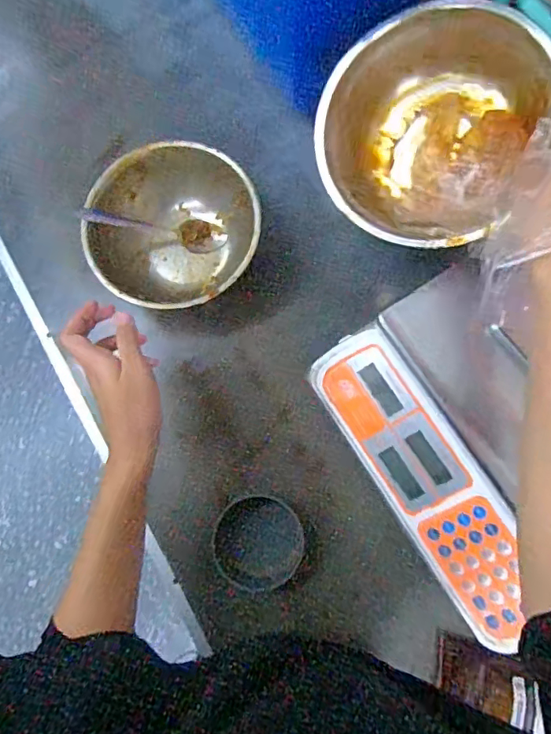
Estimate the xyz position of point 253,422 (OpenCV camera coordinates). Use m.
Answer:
(-0.024, 0.061, 0.600)

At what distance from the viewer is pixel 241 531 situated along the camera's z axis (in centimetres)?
56.9

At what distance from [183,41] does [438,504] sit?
64.2cm

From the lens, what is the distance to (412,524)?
538 mm

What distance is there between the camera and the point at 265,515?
1.886ft

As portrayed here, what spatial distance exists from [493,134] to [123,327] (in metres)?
0.382

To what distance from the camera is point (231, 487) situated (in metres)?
0.580

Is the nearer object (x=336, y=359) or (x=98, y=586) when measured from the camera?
(x=98, y=586)

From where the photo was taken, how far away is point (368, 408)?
1.774ft

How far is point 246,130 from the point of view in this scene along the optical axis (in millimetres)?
664

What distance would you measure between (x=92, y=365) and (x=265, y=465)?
23.1 cm

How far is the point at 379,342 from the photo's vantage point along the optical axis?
530 mm

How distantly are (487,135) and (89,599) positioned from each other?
518 mm

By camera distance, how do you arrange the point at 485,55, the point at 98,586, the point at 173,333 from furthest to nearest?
1. the point at 173,333
2. the point at 485,55
3. the point at 98,586

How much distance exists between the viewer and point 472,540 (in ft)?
1.690

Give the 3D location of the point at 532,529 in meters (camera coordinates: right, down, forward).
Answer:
(0.172, 0.108, 0.371)

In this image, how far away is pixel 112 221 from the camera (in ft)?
1.920

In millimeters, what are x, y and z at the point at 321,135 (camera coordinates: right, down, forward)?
(44, -219, 490)

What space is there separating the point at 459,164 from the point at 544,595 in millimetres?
367

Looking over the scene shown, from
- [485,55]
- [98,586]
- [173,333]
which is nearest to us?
[98,586]

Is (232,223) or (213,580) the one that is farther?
(232,223)
